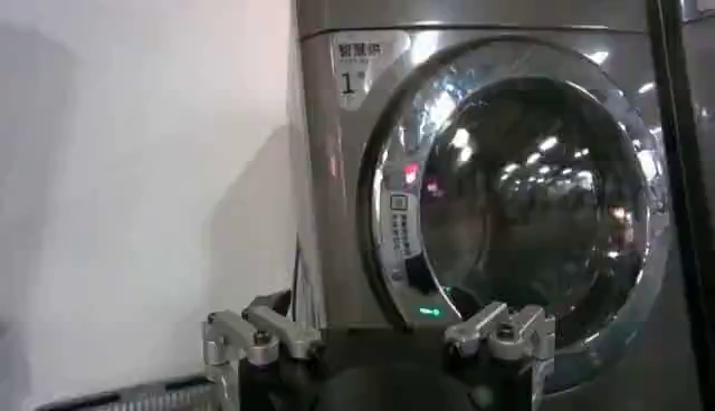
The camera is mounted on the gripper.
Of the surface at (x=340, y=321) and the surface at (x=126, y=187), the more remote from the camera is the surface at (x=126, y=187).
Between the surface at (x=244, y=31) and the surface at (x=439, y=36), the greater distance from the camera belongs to the surface at (x=244, y=31).
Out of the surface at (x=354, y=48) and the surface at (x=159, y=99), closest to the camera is the surface at (x=354, y=48).
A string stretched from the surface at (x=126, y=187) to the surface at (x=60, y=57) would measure 16.3 in.
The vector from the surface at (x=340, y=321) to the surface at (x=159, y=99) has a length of 36.8 in.
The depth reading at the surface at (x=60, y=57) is 40.6 in.
